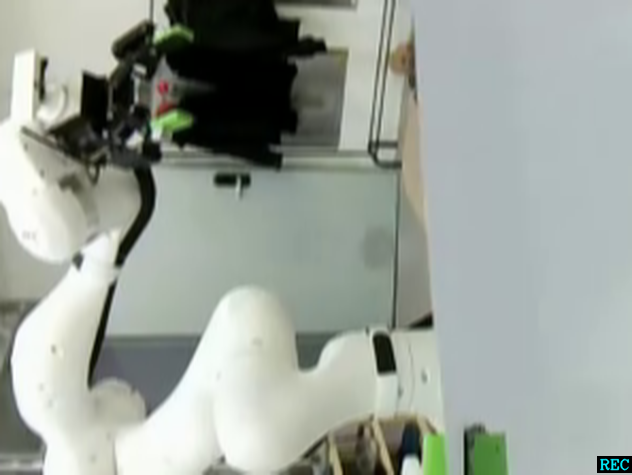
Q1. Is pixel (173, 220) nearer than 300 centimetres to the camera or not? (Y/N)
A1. N

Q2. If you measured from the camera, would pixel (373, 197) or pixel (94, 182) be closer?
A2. pixel (94, 182)

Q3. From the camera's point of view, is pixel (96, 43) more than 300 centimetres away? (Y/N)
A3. Y

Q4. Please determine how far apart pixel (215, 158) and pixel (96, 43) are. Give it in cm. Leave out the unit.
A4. 103

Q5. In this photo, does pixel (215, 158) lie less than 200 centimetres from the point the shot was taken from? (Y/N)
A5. N

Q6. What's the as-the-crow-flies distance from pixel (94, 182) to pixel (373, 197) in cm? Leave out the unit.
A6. 413

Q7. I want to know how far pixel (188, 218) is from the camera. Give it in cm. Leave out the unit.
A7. 490

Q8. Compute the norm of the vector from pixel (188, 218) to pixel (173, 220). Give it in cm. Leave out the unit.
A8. 10

